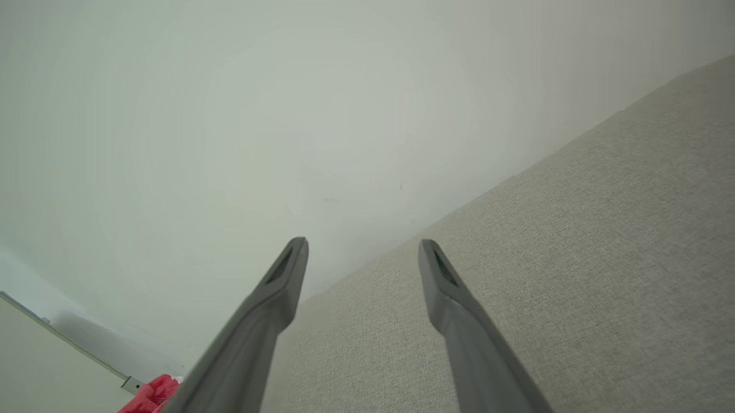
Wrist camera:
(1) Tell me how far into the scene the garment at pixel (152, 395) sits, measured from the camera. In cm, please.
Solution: around 43.5 cm
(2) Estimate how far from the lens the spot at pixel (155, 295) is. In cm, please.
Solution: around 86.9 cm
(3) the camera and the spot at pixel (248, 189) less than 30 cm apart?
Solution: no
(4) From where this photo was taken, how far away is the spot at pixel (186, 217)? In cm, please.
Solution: around 73.0 cm
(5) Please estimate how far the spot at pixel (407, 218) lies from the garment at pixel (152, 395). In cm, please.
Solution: around 57.2 cm
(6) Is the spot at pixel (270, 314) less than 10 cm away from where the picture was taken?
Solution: yes
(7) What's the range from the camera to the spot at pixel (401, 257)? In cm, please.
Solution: around 39.4 cm
